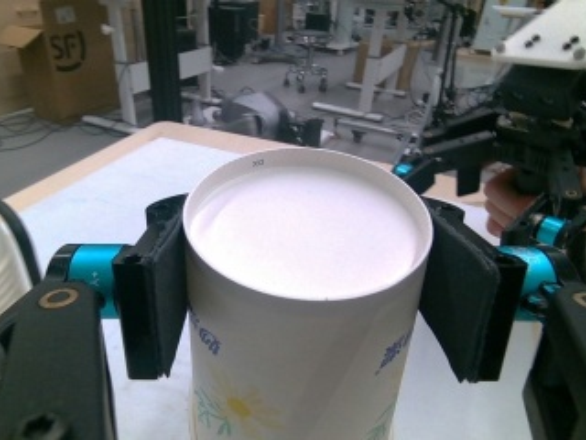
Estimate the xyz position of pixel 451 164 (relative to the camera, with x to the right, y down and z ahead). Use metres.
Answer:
(0.111, -0.039, 0.289)

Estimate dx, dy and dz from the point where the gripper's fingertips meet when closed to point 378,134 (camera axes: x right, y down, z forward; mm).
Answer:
(509, -523, 2336)

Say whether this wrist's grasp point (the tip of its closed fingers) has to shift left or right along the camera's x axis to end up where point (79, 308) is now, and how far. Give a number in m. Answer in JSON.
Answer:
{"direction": "left", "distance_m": 0.036}

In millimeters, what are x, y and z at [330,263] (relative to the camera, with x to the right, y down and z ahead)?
(7, 9, 81)

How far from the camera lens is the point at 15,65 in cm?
234.3

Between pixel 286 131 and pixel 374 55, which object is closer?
pixel 286 131

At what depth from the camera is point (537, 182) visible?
286 millimetres

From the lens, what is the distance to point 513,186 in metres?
0.304

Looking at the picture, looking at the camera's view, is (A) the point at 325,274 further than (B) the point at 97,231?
No

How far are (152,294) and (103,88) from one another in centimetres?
280.7

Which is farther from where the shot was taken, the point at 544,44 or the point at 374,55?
the point at 374,55

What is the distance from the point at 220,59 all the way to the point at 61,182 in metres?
3.671

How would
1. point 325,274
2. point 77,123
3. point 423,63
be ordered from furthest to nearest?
point 423,63
point 77,123
point 325,274

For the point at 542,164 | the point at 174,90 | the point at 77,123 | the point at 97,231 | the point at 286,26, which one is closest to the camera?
the point at 542,164

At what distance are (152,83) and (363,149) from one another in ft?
4.193

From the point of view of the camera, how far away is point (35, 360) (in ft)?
0.171

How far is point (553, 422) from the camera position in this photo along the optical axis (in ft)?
0.227

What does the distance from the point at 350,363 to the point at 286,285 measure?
0.020 meters

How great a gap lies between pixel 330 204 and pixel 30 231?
0.399 meters

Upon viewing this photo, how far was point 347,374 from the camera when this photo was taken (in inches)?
3.11

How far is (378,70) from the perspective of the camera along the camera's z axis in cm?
257.5

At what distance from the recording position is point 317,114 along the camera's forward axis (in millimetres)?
2719

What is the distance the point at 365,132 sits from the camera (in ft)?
7.964

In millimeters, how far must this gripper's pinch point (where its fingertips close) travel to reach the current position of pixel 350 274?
36

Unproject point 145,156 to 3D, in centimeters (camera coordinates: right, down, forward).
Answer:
(-21.0, -9.0, 55.3)

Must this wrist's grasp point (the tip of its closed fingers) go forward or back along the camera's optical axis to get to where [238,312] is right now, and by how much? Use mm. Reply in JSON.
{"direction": "back", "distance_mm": 40}

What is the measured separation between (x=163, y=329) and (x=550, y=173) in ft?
0.835
